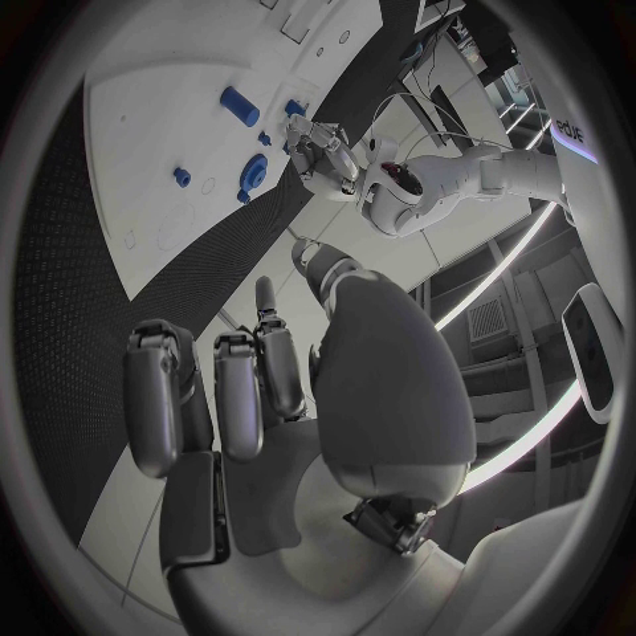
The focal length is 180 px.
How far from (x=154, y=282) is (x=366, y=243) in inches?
57.18

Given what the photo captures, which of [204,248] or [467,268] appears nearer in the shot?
[204,248]

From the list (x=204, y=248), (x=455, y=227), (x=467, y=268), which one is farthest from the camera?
(x=467, y=268)

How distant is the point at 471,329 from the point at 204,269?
9.344ft

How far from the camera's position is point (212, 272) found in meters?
0.455

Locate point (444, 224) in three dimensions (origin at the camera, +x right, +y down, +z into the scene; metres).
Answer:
(1.086, -0.609, 1.158)

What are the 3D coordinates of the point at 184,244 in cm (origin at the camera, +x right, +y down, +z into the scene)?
(-20.4, -9.4, 23.7)

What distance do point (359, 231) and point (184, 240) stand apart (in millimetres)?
1389

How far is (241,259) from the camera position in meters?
0.645

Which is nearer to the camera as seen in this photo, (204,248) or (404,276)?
(204,248)

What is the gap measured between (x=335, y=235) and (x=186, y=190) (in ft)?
4.588

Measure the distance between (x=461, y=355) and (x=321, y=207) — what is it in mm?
2772

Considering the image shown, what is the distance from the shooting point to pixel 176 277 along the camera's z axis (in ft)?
0.940

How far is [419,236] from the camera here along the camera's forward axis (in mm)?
1264

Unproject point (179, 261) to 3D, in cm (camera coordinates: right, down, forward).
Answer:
(-23.6, -8.0, 26.4)

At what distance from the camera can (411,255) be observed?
1351 millimetres

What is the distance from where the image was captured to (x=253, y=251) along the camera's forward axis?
2.405ft

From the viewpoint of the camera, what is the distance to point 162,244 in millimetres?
183

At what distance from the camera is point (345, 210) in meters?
1.374

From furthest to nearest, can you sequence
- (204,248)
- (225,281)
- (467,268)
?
(467,268), (225,281), (204,248)

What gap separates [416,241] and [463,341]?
197.6 cm

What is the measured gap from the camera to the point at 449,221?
114.3cm

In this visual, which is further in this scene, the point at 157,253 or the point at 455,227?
the point at 455,227
